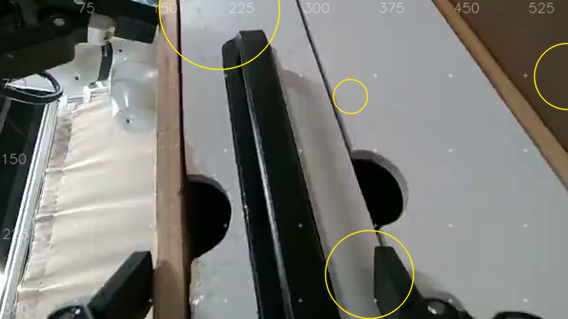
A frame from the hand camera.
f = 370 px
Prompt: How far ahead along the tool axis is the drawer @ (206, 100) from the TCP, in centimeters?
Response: 5.5

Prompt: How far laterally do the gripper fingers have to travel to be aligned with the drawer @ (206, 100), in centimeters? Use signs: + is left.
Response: 3.7

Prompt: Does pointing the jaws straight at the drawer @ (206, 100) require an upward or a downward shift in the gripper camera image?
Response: up

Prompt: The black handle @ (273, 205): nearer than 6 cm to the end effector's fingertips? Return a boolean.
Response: true

